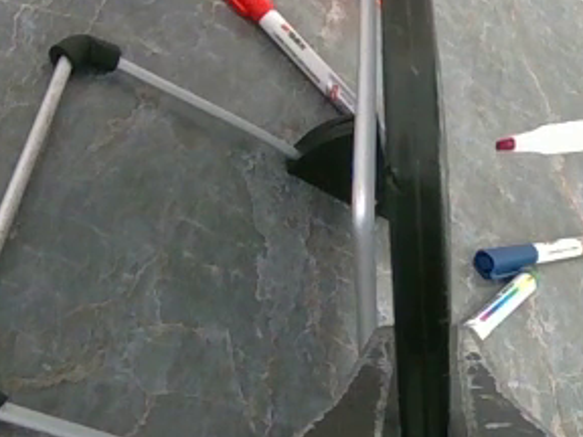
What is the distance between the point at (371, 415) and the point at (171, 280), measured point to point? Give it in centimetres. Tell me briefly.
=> The real-world distance between the point at (371, 415) and the point at (171, 280) is approximately 20.5 cm.
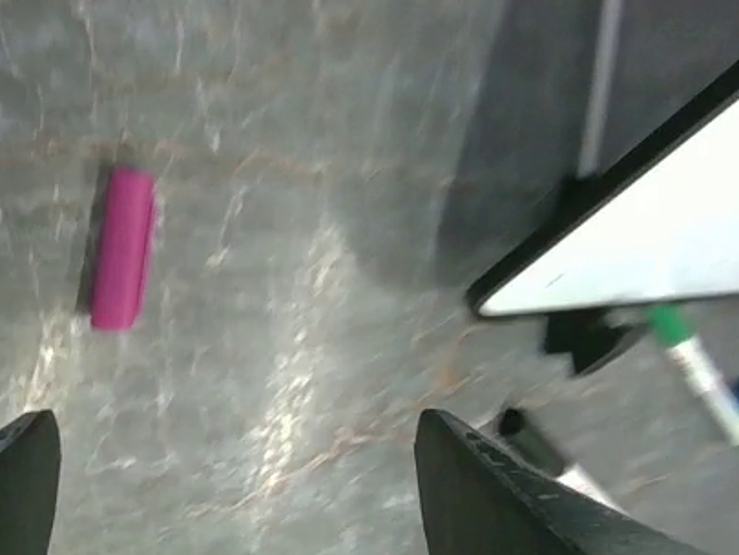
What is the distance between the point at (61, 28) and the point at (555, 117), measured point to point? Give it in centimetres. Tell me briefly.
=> The real-world distance between the point at (61, 28) and the point at (555, 117) is approximately 17.8 cm.
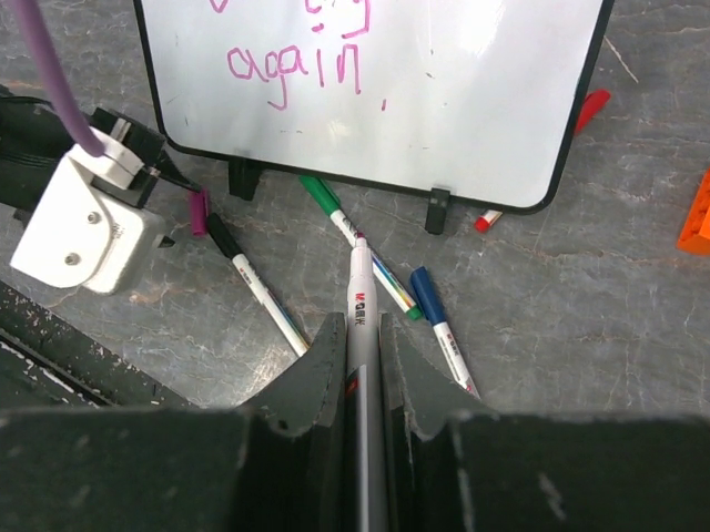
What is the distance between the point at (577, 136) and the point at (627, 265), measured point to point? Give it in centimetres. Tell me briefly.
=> The real-world distance between the point at (577, 136) and the point at (627, 265) is approximately 10.2 cm.
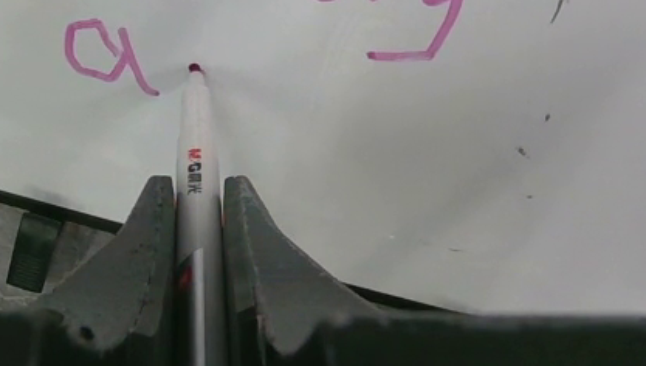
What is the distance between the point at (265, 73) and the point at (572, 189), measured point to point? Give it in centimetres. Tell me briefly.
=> The real-world distance between the point at (265, 73) and the point at (572, 189) is approximately 10.5 cm.
